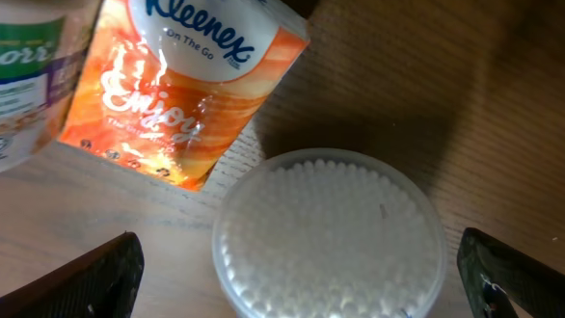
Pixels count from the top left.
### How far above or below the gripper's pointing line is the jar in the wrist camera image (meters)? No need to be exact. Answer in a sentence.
In the end effector frame, the vertical misalignment between the approach axis and the jar is 0.07 meters up.

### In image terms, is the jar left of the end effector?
yes

